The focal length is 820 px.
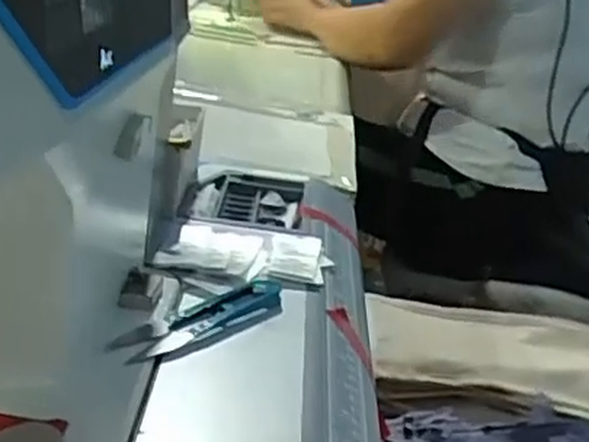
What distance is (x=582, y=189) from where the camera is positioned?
4.575 feet

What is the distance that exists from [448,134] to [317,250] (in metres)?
0.822

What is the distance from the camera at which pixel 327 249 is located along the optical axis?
1.907ft

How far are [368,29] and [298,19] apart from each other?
4.49 inches

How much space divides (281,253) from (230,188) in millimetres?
128

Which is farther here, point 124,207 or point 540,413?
point 540,413

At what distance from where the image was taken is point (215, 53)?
50.84 inches

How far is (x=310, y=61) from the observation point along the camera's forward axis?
1285mm

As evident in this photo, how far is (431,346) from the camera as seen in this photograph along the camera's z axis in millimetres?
1014

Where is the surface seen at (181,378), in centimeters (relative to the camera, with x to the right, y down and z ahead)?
(-5.9, 8.2, 42.2)

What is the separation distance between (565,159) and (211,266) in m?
0.992

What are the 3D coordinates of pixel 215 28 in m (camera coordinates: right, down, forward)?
(-0.133, -0.327, 1.387)

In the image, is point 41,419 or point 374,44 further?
point 374,44

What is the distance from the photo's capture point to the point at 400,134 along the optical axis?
4.684 feet

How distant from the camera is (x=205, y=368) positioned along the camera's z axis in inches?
16.87

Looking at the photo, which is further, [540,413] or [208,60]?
[208,60]

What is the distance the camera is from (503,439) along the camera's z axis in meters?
0.766

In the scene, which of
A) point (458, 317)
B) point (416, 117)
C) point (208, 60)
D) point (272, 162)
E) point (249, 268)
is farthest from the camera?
point (416, 117)

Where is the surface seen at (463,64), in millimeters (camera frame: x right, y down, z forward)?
(268, -249, 1320)

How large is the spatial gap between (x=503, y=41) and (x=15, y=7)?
4.027 ft

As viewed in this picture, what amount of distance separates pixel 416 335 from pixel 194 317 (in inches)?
24.87

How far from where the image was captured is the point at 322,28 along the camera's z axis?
1313 millimetres

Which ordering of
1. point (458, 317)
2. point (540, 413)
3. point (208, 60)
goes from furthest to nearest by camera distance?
point (208, 60) > point (458, 317) > point (540, 413)
